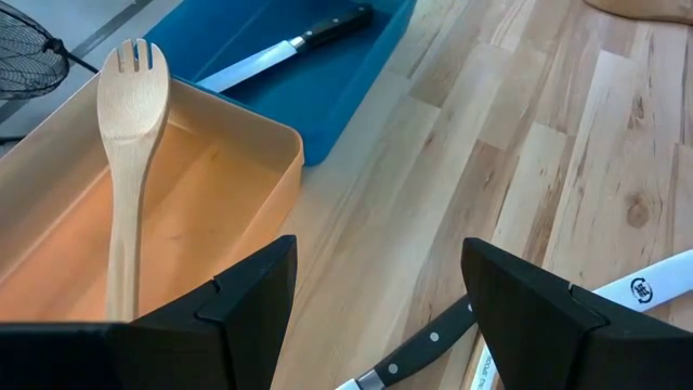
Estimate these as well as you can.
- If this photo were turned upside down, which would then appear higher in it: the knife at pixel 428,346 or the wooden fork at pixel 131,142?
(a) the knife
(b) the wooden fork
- a
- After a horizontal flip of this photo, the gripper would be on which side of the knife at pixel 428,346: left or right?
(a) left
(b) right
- b
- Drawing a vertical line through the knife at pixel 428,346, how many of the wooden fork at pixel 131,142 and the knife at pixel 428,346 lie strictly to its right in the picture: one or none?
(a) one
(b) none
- b
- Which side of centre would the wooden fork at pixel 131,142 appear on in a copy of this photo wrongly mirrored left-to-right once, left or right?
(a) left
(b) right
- b
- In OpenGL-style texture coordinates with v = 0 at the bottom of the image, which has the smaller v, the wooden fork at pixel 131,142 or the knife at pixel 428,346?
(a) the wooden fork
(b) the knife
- b
